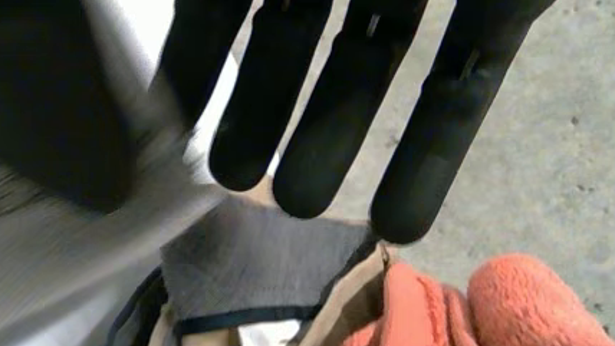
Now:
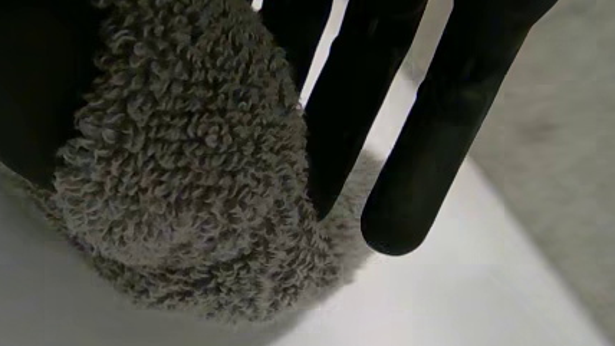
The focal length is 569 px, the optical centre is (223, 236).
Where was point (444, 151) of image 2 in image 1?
moved
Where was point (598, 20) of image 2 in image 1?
out of view
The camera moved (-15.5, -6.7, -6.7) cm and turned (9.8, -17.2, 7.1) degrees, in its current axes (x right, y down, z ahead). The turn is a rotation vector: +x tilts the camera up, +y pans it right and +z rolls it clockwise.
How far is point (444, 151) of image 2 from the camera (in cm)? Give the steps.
Match in image 1: it moved, so can't triangulate
Estimated depth ≈ 12.1 cm
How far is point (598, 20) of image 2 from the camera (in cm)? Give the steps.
Match in image 1: out of view, so can't triangulate
Estimated depth ≈ 54.7 cm
